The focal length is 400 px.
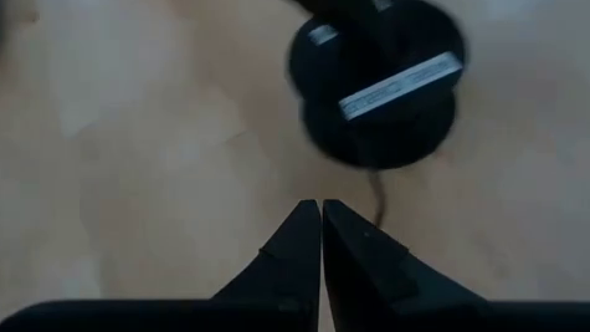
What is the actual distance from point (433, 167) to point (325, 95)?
5.3 centimetres

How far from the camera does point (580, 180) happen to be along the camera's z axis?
0.491 ft

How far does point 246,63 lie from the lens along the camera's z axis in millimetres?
214

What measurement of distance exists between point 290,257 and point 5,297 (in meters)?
0.163

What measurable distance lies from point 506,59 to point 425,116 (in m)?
0.056

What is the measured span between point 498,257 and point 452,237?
1.6 centimetres

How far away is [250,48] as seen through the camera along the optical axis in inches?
8.62

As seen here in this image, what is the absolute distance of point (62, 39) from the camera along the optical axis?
0.260 metres

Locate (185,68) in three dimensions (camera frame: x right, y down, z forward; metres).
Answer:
(-0.062, -0.055, 0.222)

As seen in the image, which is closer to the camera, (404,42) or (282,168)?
(404,42)

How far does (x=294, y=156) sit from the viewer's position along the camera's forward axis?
178 millimetres

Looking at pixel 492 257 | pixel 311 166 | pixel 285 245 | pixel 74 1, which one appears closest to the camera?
pixel 285 245

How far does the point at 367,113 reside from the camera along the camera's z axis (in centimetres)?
14.3

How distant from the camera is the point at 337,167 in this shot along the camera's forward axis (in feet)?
0.563

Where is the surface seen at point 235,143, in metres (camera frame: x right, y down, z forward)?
(-0.028, -0.011, 0.188)

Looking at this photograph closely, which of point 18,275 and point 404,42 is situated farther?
point 18,275

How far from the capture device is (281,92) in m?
0.198
